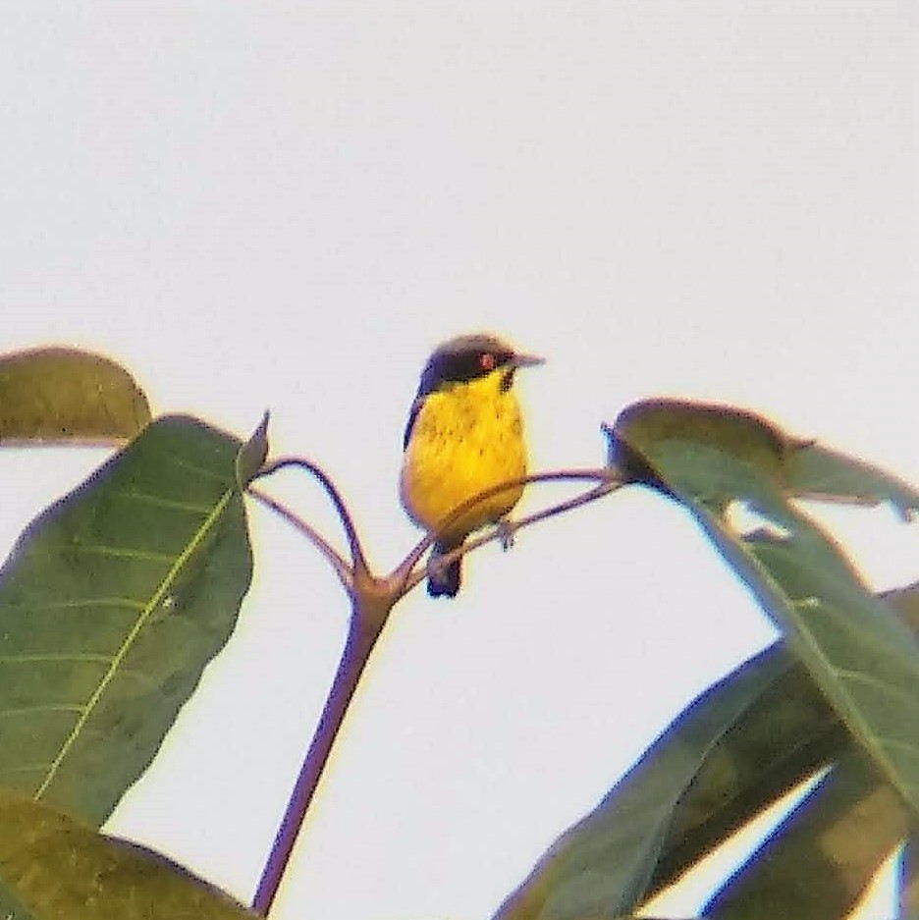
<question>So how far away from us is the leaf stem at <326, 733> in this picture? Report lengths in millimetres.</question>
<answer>roughly 658 mm</answer>
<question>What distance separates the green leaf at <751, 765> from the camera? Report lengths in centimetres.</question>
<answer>roughly 70.4 cm</answer>
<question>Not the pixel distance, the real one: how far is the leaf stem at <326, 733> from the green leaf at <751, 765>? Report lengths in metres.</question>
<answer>roughly 0.139 m</answer>
